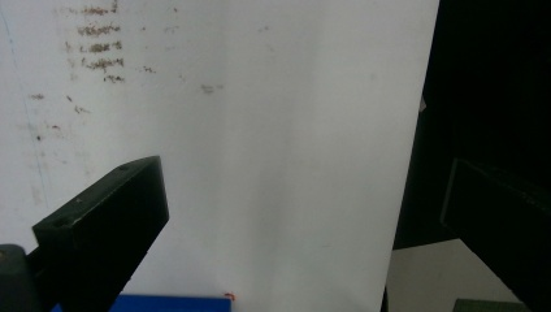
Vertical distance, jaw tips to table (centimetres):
11
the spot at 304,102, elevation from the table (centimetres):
0
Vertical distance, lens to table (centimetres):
22
